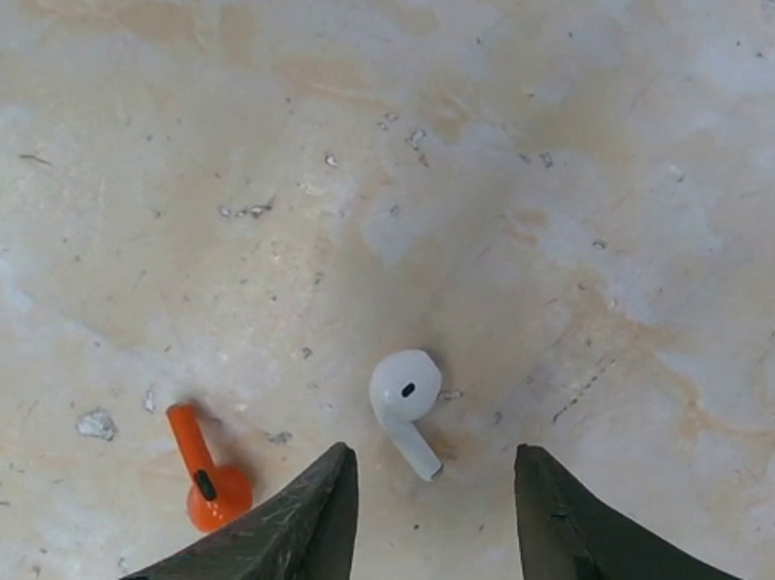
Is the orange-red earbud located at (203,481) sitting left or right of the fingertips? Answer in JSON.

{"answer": "left"}

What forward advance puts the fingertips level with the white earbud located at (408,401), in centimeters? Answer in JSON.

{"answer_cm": 1.6}

